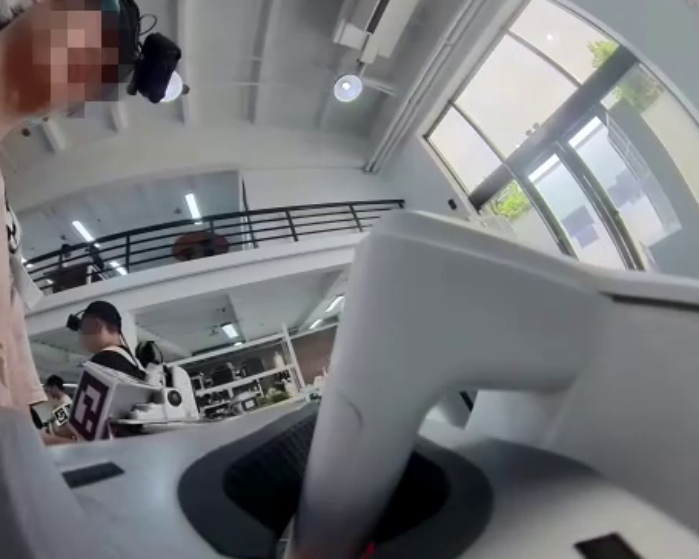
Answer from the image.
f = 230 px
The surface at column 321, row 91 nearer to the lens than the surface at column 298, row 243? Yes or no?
No.
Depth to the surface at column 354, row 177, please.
4.26 m.
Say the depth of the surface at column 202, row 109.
3.14 m.
